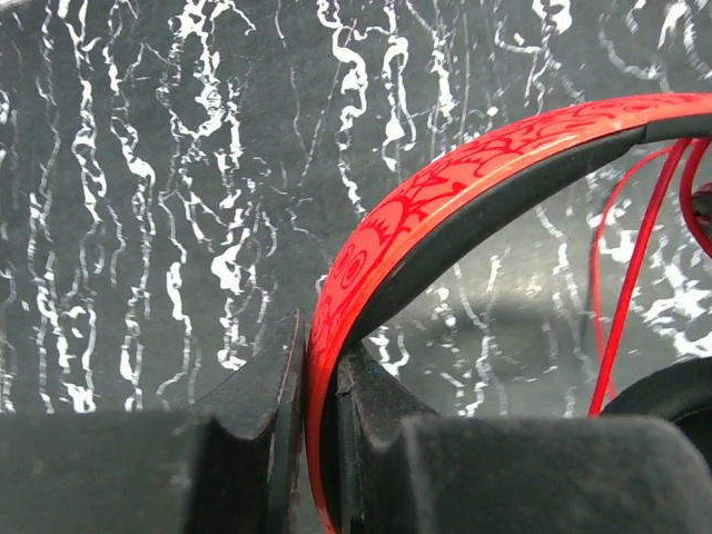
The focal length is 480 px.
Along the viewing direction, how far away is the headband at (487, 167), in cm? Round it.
9 cm.

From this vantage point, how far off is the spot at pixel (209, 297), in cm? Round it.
42 cm.

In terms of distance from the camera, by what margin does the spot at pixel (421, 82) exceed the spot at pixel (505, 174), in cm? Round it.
32 cm.

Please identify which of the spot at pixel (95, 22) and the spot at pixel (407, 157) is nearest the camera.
The spot at pixel (407, 157).

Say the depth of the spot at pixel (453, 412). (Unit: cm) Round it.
37 cm.

